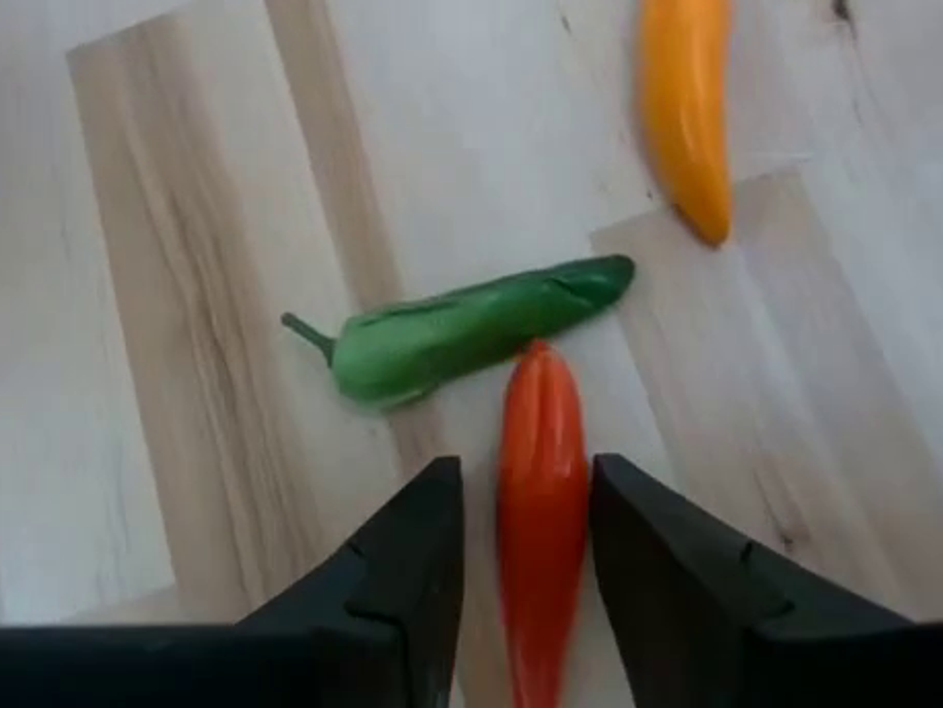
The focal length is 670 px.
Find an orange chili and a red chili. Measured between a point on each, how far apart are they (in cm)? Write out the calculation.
Orange chili: at (686, 103), depth ≈ 10.3 cm
Red chili: at (540, 513), depth ≈ 9.6 cm
Offset across the image ≈ 6.6 cm
Depth offset = 10.3 - 9.6 = 0.7 cm
Total distance = sqrt(offset across the image^2 + depth offset^2) = sqrt(6.6^2 + 0.7^2) = 6.6 cm
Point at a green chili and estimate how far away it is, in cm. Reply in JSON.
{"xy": [464, 328], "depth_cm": 10.2}
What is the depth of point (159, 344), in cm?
11.4
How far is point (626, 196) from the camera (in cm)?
10.6
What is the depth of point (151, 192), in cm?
11.8
